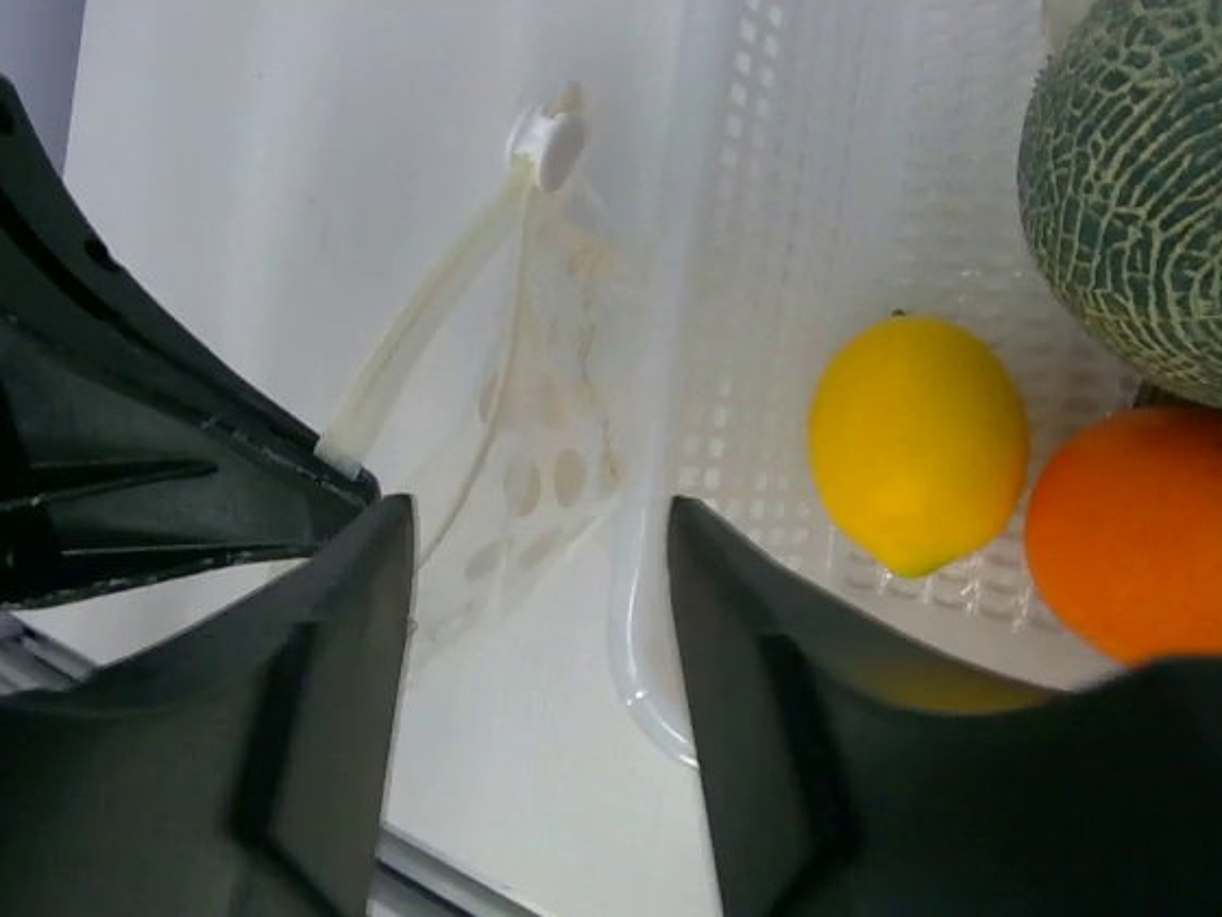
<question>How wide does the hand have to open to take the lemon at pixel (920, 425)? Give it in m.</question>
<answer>0.067</answer>
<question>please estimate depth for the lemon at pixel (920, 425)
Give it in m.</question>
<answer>0.259</answer>
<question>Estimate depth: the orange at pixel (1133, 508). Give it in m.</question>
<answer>0.221</answer>
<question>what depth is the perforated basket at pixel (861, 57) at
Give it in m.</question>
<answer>0.339</answer>
